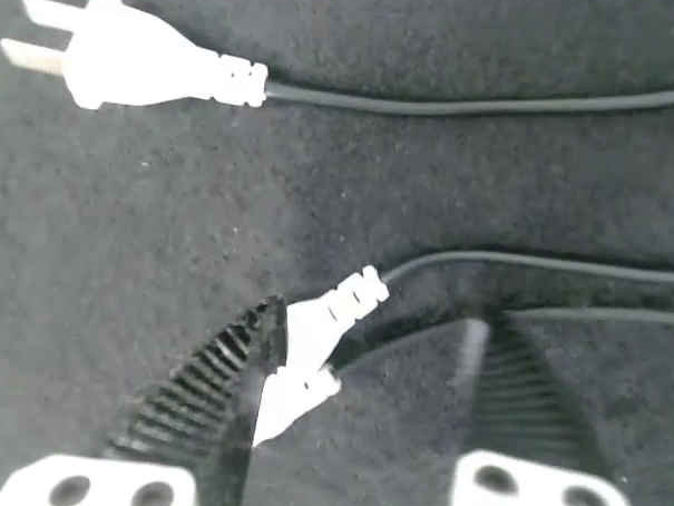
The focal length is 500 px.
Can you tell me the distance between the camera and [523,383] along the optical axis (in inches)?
3.69

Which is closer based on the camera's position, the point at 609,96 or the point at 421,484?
the point at 609,96

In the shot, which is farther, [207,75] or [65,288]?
[65,288]

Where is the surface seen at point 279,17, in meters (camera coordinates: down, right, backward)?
(-0.051, -0.013, -0.109)

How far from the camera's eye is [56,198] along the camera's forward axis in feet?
0.443

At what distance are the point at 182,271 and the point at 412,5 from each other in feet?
0.284

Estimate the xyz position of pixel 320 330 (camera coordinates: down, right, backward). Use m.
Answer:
(0.019, -0.004, -0.125)

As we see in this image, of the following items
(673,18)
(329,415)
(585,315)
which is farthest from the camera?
(329,415)

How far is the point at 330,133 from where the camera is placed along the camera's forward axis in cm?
11.6

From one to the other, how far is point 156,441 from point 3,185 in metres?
0.094

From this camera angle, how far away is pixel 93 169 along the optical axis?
0.130 meters

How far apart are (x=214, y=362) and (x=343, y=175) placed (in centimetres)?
5.1

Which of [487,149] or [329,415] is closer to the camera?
[487,149]

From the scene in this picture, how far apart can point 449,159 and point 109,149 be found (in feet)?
0.276

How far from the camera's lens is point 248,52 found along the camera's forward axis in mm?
113

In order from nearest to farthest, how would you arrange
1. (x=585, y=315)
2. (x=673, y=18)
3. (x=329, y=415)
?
(x=673, y=18)
(x=585, y=315)
(x=329, y=415)

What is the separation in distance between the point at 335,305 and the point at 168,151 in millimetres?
57

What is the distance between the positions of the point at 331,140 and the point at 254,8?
33 millimetres

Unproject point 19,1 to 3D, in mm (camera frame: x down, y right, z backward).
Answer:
(-60, -75, -117)

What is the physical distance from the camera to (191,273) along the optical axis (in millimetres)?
136

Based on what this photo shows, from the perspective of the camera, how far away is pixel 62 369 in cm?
15.7

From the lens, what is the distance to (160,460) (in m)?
0.080

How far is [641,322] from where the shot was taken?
119mm
